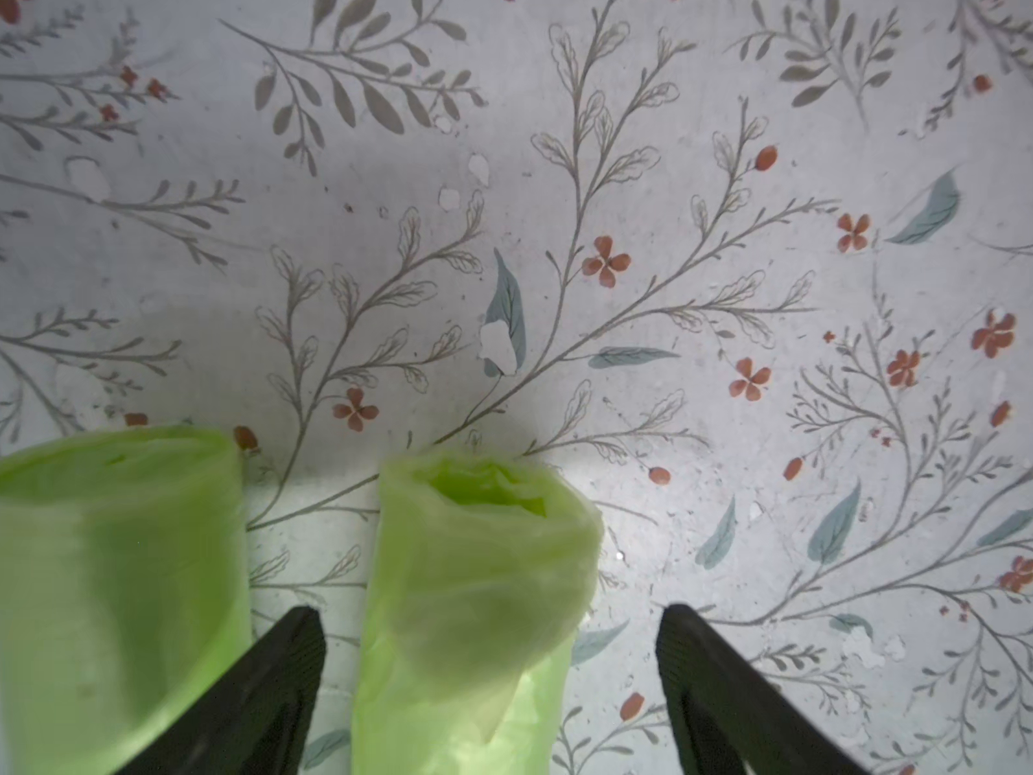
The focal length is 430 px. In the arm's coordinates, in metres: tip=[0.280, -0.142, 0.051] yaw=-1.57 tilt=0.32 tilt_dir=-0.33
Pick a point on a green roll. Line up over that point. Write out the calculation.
Green roll: at (110, 536)
Where the gripper would land: (486, 524)
Error right in the image ≈ -0.078 m
Error up in the image ≈ 0.023 m (as if seen from straight overhead; perspective puts the point's pixel below the landing spot)
Image right, in the arm's axes = (cos(yaw), sin(yaw)) = (cos(-1.57), sin(-1.57)) = (0.001, -1.000)
Image up, in the arm's axes = (-sin(yaw), cos(yaw)) = (1.000, 0.001)
Move = error right · image right + error up · image up = -0.078 · (0.001, -1.000) + 0.023 · (1.000, 0.001) = (0.023, 0.078) m
New position = tip + move = (0.280, -0.142) + (0.023, 0.078) = (0.303, -0.064) m
Distance to move = √(0.023² + 0.078²) = 0.081 m
Lined up to begin with (within 0.02 m)? 0.081 ≥ 0.02, so no
